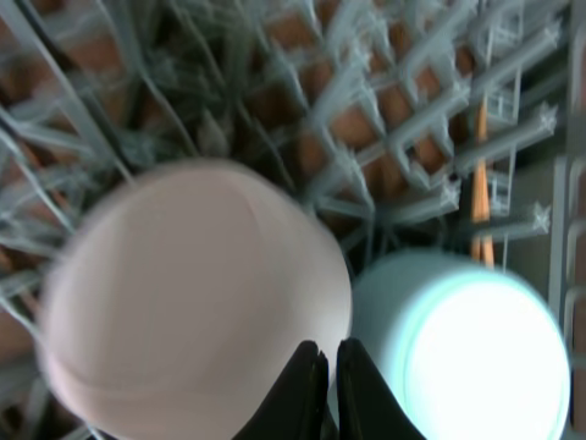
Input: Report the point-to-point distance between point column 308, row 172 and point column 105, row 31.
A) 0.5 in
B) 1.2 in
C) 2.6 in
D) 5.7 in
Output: D) 5.7 in
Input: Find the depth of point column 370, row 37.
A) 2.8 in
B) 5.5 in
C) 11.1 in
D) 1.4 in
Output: C) 11.1 in
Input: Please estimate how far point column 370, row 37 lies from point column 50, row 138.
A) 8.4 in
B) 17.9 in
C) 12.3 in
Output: A) 8.4 in
